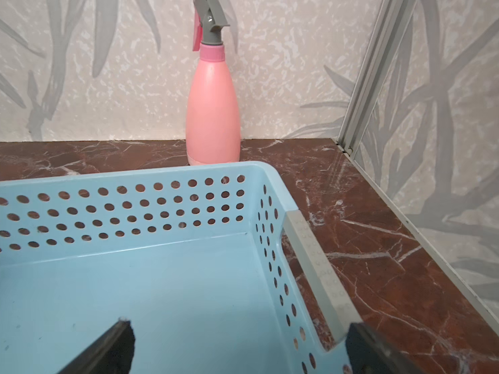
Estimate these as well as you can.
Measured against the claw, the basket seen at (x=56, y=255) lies left.
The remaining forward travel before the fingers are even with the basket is 0.11 meters.
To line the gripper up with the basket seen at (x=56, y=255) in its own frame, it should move 0.18 meters left and 0.06 meters down.
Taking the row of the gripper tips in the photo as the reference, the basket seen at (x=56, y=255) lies above it.
